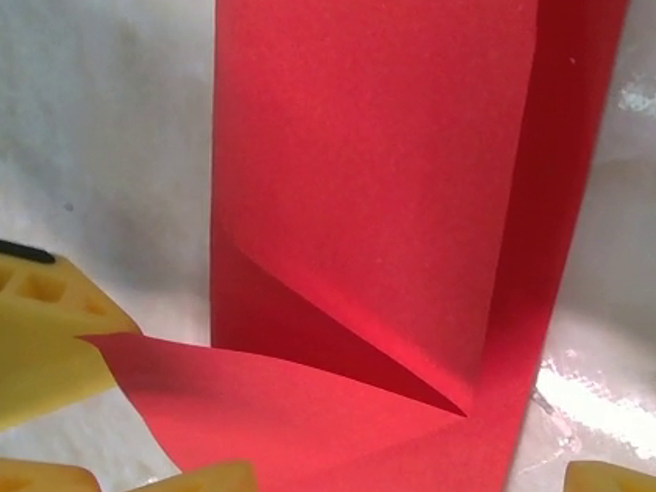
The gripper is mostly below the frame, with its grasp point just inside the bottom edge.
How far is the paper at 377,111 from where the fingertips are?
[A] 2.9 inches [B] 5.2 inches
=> [A]
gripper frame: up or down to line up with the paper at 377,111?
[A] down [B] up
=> [B]
